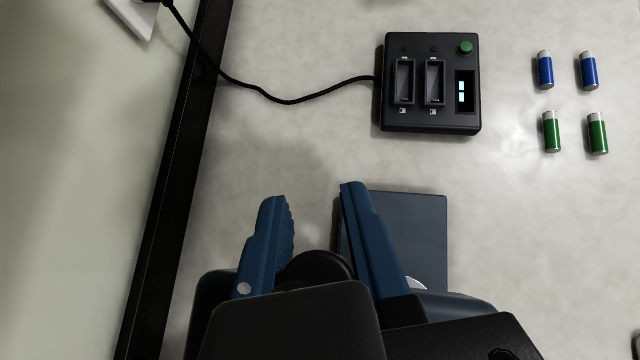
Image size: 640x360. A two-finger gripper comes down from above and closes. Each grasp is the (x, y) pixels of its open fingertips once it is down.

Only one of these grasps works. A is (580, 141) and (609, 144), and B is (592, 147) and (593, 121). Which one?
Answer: A

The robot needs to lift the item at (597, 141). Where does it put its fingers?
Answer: [[577, 133], [608, 135]]

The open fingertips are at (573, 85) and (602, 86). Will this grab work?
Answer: Yes

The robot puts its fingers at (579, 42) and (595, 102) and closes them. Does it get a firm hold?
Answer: Yes

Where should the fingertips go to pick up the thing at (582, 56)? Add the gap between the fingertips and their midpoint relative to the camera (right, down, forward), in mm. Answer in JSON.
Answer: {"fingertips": [[569, 71], [599, 70]], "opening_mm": 35, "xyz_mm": [334, -138, 376]}

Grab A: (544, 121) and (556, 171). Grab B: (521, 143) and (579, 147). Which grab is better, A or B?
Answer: B

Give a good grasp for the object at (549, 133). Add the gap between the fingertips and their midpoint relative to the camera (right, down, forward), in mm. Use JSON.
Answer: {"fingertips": [[531, 133], [564, 133]], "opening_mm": 37, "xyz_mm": [276, -56, 361]}

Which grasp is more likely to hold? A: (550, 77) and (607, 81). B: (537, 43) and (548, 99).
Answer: B

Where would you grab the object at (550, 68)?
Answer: [[526, 71], [556, 70]]

